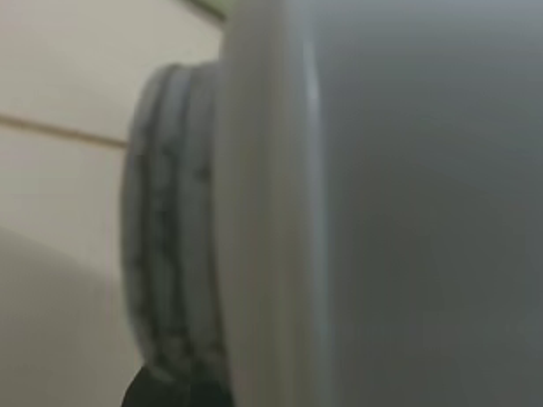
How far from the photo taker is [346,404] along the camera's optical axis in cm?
5.0

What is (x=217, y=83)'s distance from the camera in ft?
0.195

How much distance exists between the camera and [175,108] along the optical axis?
0.060 m

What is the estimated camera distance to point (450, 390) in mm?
50

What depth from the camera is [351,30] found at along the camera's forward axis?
0.052 meters

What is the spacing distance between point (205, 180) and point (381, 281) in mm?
16

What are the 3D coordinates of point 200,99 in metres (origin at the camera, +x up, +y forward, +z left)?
(0.009, 0.060, 0.006)

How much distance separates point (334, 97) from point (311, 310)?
1.6cm

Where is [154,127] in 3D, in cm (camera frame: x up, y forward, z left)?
(0.6, 5.9, 1.0)

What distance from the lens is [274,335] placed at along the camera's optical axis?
0.170 ft

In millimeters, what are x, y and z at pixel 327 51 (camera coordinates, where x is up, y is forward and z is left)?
(11, 52, -4)

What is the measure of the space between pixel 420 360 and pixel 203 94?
0.093 ft

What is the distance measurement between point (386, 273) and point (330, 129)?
11mm

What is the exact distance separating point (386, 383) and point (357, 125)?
19mm

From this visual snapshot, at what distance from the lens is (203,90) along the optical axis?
60mm

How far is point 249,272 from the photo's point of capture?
53mm

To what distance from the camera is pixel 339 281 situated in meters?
0.050
